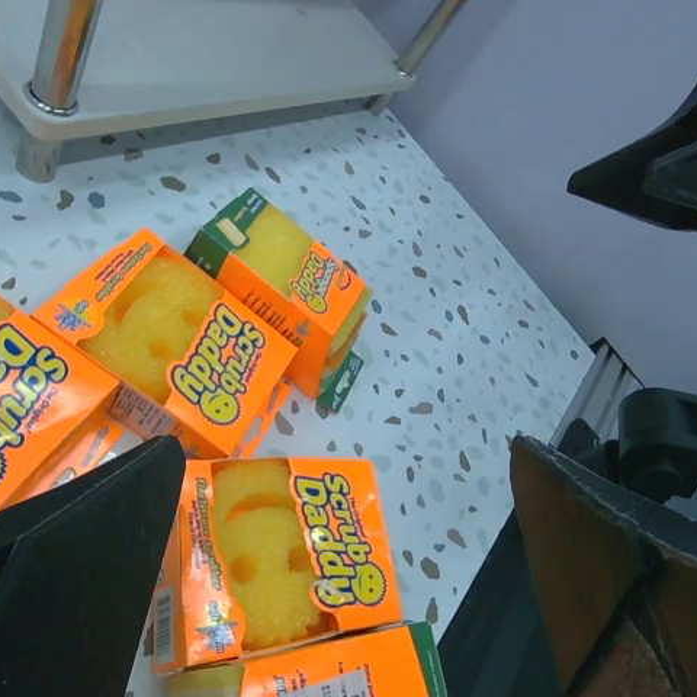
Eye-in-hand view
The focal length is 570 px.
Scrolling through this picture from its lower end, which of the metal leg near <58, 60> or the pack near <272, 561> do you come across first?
The pack.
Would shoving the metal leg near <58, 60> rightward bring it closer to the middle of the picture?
Yes.
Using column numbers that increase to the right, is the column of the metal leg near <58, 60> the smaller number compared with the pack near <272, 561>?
Yes.
